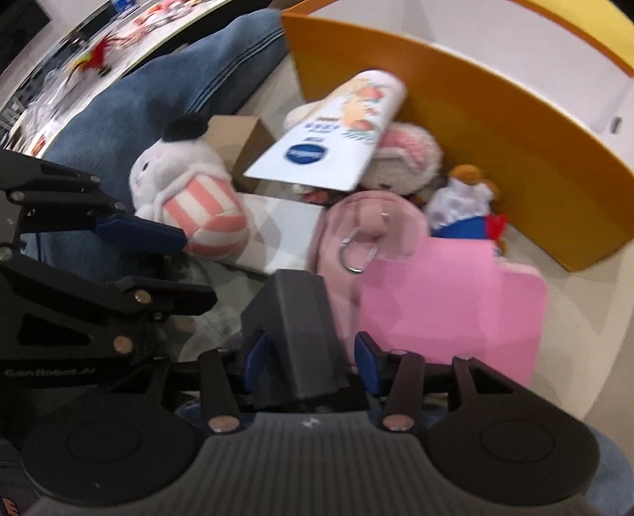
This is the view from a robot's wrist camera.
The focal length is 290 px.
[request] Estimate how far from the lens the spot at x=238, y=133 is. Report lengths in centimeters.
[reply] 24.1 centimeters
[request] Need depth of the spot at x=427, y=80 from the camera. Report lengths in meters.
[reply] 0.151 meters
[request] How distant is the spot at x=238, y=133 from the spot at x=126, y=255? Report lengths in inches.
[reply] 5.5 inches
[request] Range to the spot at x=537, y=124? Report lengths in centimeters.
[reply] 11.7 centimeters
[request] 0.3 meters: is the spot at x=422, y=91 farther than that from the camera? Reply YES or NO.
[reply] NO
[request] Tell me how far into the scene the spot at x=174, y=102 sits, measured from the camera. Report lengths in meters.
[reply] 0.239 meters
